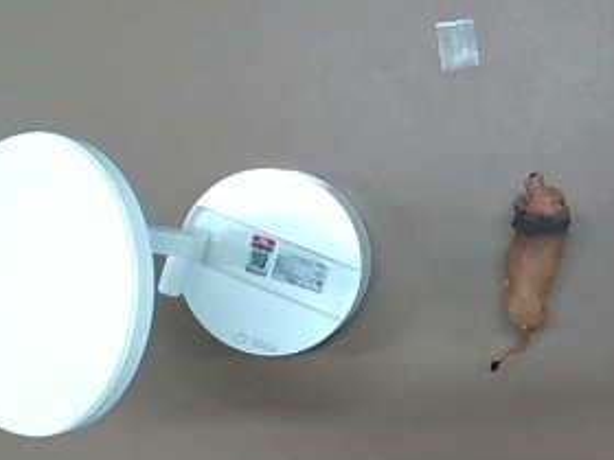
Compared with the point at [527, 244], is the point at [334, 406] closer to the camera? nope
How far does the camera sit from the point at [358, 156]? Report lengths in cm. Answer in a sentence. From the lens, the point at [358, 156] is about 55.1 cm away.
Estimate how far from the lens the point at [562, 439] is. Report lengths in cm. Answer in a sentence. The point at [562, 439] has a depth from the camera of 52.7 cm.
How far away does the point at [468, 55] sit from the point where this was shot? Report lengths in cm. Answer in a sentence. The point at [468, 55] sits 53.2 cm from the camera.
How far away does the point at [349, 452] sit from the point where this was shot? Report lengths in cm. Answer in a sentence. Relative to the camera, the point at [349, 452] sits at a depth of 56.0 cm.
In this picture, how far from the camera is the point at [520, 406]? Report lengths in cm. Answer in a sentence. The depth of the point at [520, 406] is 53.3 cm.
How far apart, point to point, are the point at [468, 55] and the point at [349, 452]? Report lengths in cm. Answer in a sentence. The distance separating the point at [468, 55] and the point at [349, 452] is roughly 26.9 cm.
